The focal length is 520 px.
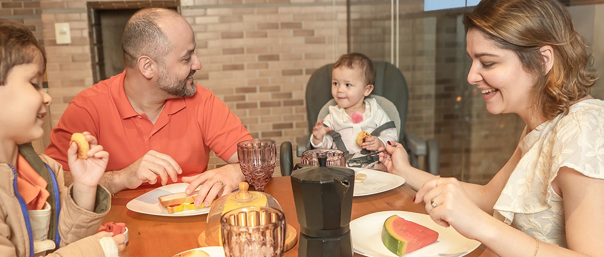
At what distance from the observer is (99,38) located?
14.9ft

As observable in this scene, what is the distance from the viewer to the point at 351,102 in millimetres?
3217

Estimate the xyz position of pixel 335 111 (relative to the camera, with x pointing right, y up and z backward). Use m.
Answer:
(0.21, 0.11, -3.31)

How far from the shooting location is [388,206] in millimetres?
1595

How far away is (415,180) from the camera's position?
70.1 inches

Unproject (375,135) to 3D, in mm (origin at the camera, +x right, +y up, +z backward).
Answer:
(447, -41, -3177)

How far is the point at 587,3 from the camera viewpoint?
7.52 ft

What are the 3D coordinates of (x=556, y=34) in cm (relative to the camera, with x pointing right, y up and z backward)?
(63, 23, -130)

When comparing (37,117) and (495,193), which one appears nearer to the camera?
(37,117)

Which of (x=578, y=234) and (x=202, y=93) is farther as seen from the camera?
(x=202, y=93)

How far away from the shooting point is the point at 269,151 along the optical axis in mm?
1681

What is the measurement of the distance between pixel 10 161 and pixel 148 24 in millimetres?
1151

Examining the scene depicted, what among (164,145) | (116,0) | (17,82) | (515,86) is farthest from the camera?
(116,0)

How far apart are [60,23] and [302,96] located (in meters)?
2.20

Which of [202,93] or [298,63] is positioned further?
[298,63]

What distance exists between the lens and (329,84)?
3.37m

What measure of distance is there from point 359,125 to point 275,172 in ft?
5.47

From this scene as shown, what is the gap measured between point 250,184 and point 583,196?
1.05m

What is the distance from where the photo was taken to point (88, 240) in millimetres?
1092

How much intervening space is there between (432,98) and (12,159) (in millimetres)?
3162

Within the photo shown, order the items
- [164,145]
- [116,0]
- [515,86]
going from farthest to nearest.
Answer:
[116,0] → [164,145] → [515,86]

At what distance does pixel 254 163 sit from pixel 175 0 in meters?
3.15

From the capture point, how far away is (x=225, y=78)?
15.2ft
